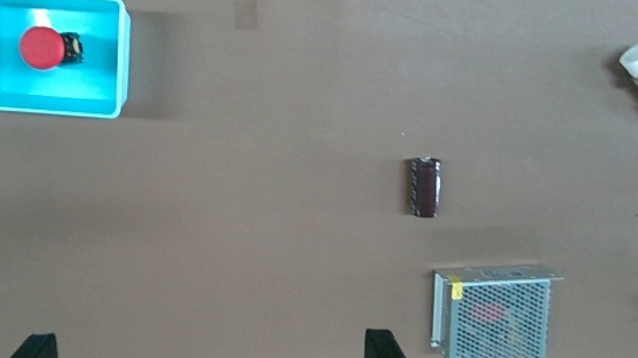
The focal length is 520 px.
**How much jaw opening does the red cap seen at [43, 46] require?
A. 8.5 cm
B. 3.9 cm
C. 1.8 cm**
B.

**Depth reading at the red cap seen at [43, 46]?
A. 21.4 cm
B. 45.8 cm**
B.

